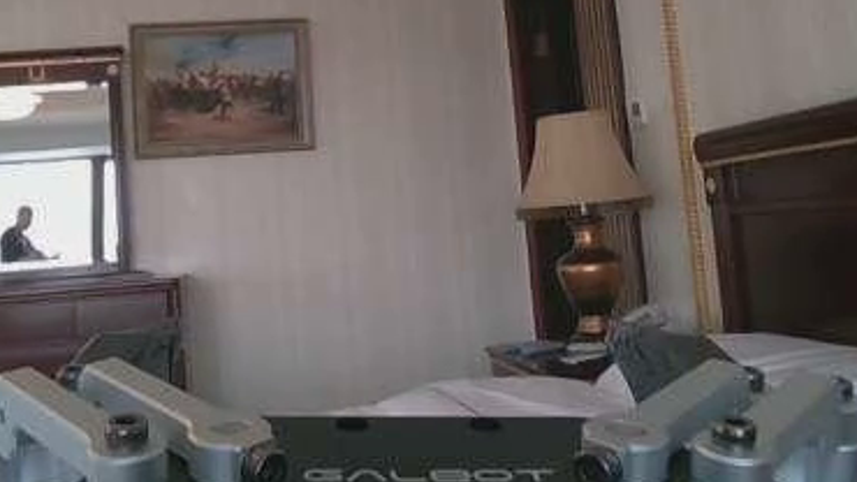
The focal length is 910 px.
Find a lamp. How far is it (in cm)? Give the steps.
Pixel: (582, 170)
Opposite edges: (563, 291), (603, 112)
Size in the image = √((603 - 563)² + (291 - 112)²) = 183 px
True size ≈ 57.8 cm
Distance = focal length × true size / size in the image = 910 × 57.8 / 183 = 287.4 cm
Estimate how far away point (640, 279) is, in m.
3.006
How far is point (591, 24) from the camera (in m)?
3.260
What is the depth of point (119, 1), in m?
4.055
